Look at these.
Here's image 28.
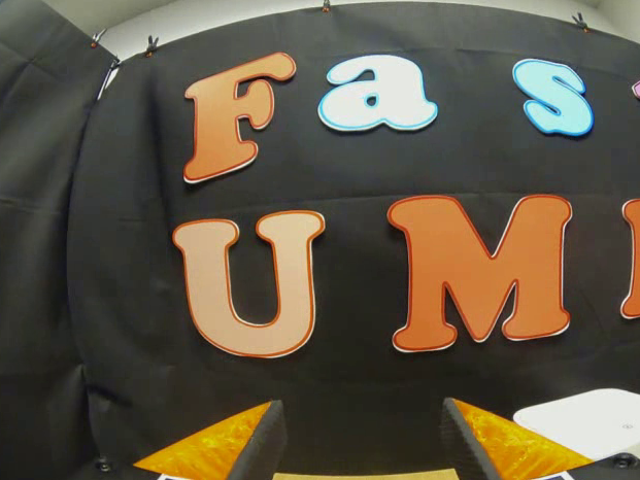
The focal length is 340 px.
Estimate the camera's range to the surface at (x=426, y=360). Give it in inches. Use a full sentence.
From where the picture was taken, the surface at (x=426, y=360) is about 20 in away.

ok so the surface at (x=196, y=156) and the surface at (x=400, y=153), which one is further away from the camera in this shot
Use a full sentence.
Of the two, the surface at (x=196, y=156) and the surface at (x=400, y=153), the farther is the surface at (x=196, y=156).

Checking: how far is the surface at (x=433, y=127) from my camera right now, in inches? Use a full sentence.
By my estimate, the surface at (x=433, y=127) is 22 in from the camera.

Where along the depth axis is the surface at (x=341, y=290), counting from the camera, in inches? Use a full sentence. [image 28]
From the lens, the surface at (x=341, y=290) is about 22 in away.

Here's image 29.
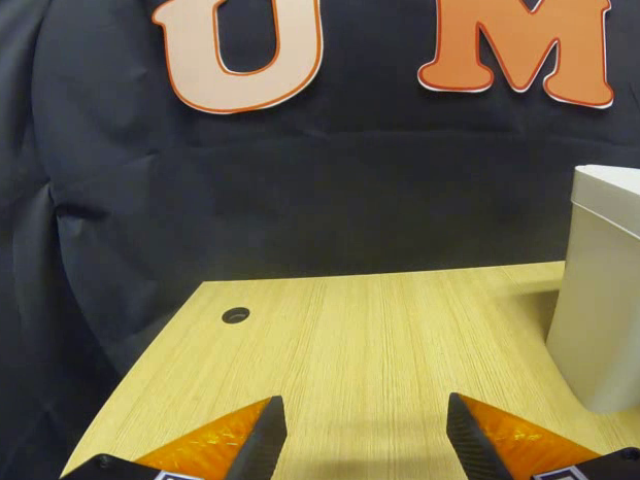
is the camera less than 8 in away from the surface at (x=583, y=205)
no

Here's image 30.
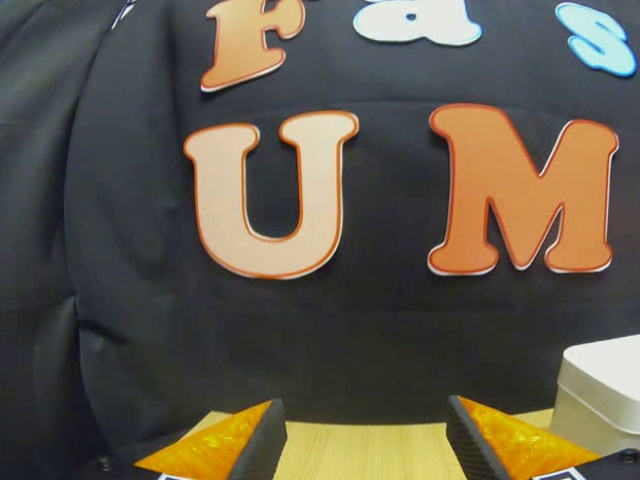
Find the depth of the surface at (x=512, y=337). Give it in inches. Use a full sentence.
Measured from the camera, the surface at (x=512, y=337) is 20 in away.

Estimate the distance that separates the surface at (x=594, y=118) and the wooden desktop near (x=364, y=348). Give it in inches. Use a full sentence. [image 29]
The direct distance between the surface at (x=594, y=118) and the wooden desktop near (x=364, y=348) works out to 24 in.

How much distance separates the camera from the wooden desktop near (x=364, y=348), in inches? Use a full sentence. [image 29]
The wooden desktop near (x=364, y=348) is at a depth of 18 in.

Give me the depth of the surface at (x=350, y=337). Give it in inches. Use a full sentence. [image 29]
Looking through the camera, the surface at (x=350, y=337) is about 19 in away.

